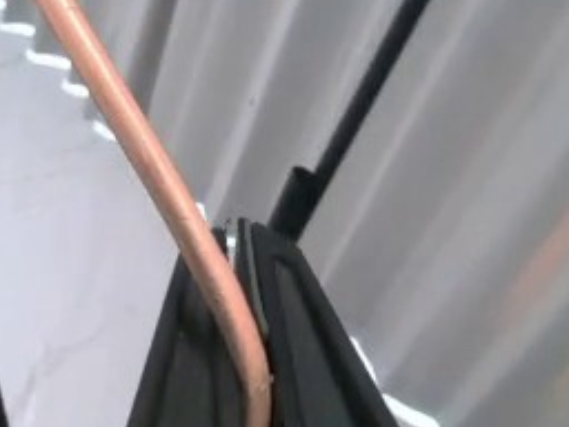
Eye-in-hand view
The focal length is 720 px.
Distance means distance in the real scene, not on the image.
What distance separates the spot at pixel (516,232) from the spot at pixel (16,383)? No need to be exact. around 0.9 m
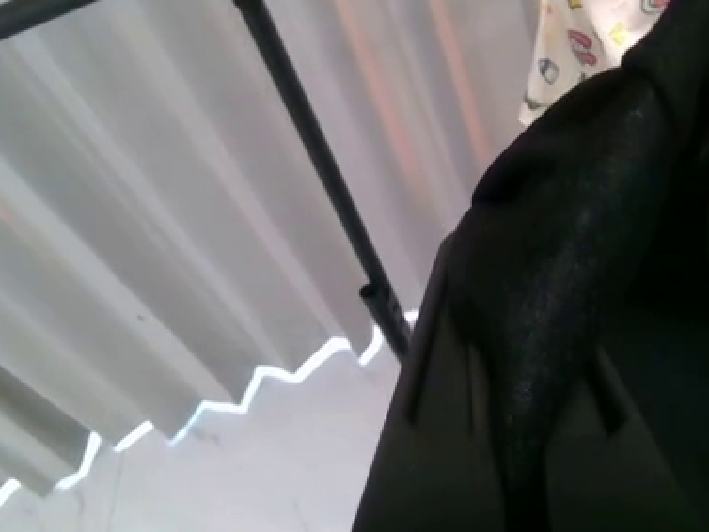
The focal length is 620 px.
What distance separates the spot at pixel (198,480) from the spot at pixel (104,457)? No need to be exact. around 0.3 m
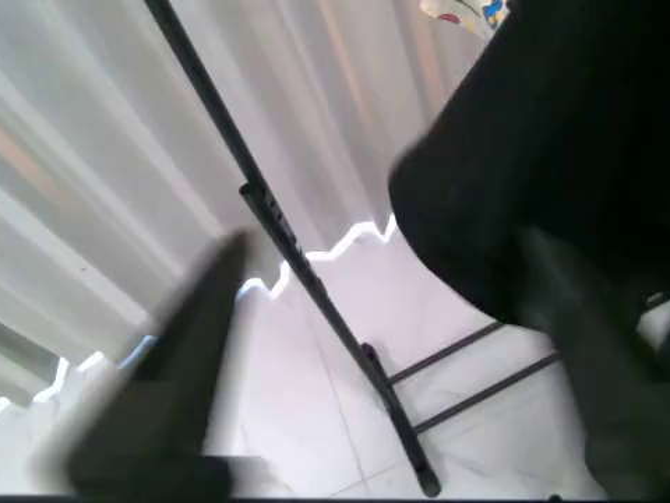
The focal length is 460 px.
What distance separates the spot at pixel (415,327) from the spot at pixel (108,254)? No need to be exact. around 0.9 m
